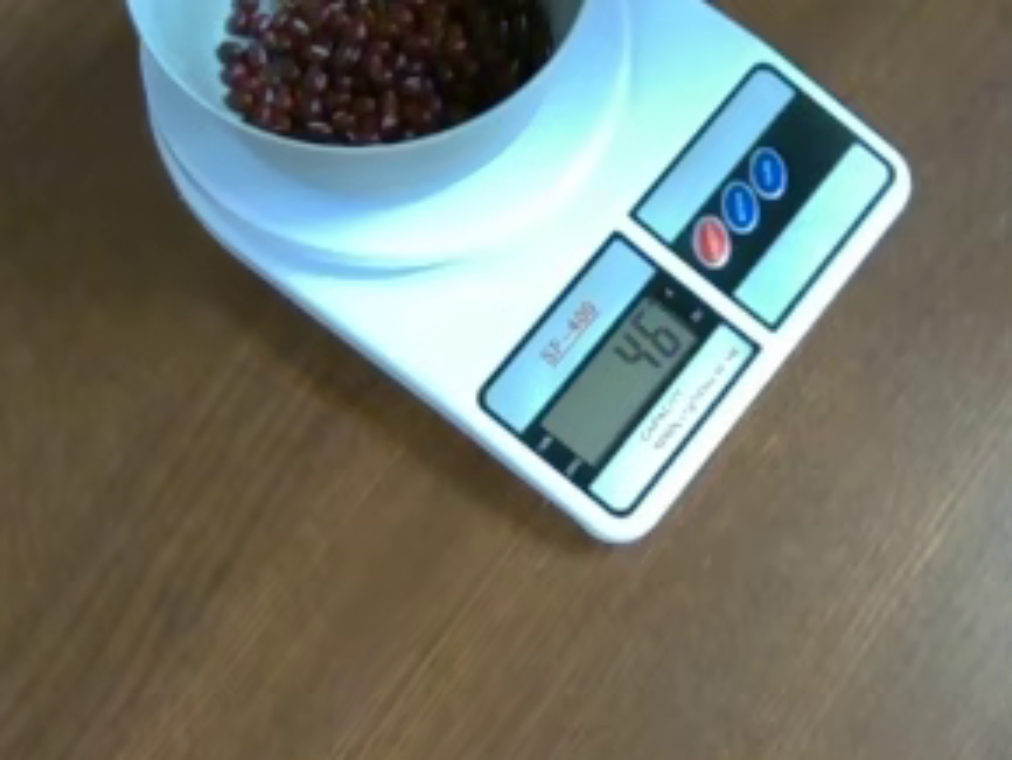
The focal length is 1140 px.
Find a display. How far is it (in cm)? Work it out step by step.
Location: (639, 358)
Edges: (567, 444), (674, 314)
Span in the image = sqrt((674 - 567)^2 + (444 - 314)^2) = 168 px
Real span: about 5.1 cm
Depth = focal length * real span / span in the image = 1140 * 5.1 / 168 = 34.6 cm
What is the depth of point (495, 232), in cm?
32.6
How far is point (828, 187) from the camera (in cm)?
34.7
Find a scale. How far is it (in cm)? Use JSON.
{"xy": [583, 292], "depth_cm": 33.3}
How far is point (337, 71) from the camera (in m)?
0.321
